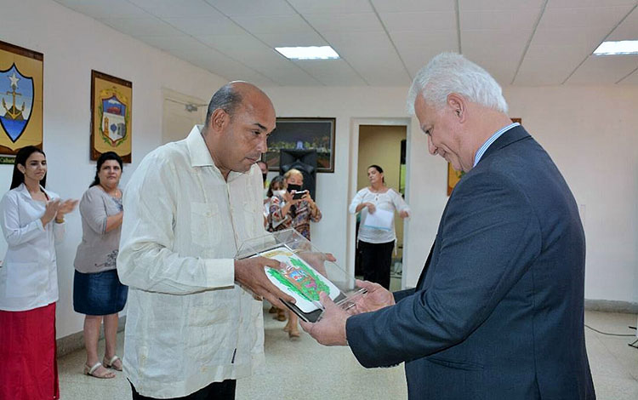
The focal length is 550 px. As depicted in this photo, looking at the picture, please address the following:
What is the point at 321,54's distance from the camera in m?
5.95

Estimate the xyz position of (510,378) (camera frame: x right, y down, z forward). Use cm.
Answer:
(43, 40, 123)

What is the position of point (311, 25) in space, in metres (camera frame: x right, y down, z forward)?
(-0.06, -1.50, 4.73)

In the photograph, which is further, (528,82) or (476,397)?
(528,82)

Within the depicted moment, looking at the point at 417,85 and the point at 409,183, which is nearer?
the point at 417,85

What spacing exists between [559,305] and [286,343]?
13.8 feet

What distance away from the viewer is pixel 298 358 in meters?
4.76

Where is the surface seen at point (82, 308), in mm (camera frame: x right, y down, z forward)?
(-1769, 810, 4133)

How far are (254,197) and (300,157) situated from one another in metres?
5.71

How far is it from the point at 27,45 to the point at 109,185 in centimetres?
116

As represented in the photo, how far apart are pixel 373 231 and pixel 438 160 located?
1598 millimetres

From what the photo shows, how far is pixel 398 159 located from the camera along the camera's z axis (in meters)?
10.6

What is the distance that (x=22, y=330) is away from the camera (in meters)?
3.30

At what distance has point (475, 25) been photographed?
459 cm

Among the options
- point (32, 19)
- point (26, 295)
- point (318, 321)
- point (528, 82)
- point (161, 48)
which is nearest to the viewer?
point (318, 321)

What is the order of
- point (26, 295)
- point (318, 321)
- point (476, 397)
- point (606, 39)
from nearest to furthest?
point (476, 397) → point (318, 321) → point (26, 295) → point (606, 39)

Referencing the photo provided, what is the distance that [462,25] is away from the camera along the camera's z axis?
182 inches

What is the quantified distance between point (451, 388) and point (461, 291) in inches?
11.1

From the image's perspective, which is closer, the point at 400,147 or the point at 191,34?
the point at 191,34

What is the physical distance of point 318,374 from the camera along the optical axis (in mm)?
4395

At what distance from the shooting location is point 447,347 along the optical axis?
1250mm

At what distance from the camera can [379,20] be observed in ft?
15.0

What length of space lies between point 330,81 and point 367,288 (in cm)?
595
